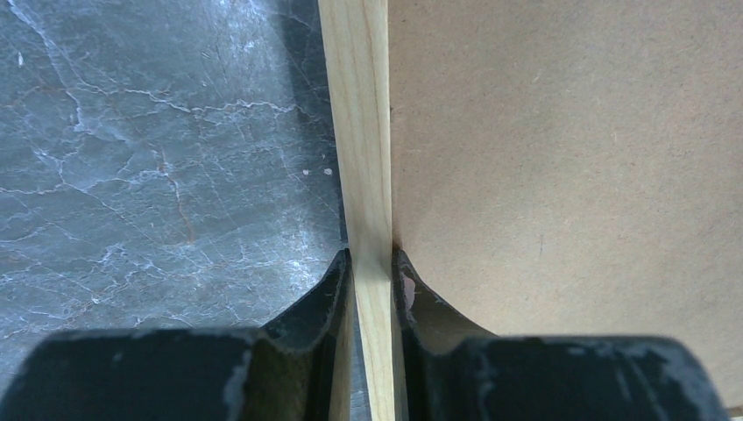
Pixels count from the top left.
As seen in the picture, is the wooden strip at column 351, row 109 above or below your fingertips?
Above
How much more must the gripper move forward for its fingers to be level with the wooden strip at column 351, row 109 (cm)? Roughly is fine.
About 1 cm
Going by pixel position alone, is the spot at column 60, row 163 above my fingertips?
Yes
